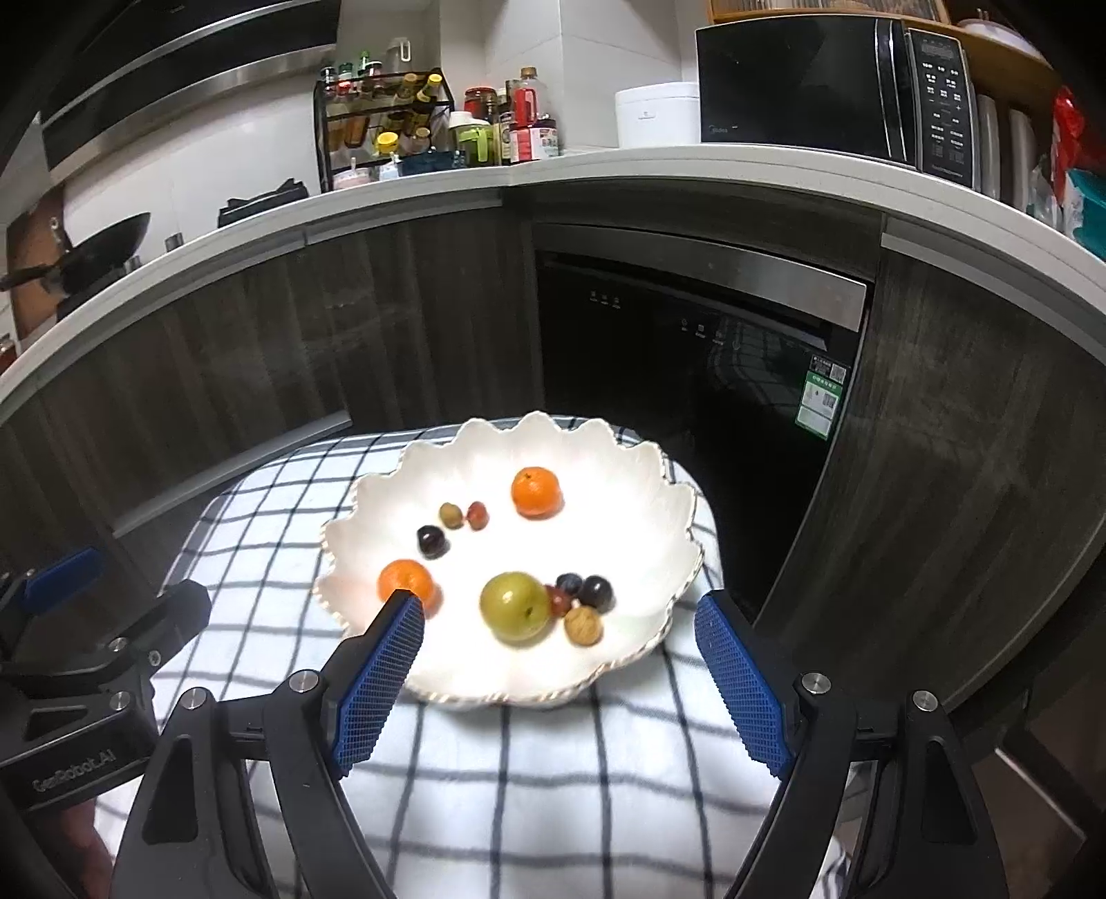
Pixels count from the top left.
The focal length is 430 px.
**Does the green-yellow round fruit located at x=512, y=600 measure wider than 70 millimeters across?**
No.

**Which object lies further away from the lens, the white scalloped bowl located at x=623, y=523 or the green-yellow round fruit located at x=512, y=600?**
My answer is the white scalloped bowl.

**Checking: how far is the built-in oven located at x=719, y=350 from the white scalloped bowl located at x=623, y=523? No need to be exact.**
roughly 0.27 meters

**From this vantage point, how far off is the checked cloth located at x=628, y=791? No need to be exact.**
Around 0.20 meters.

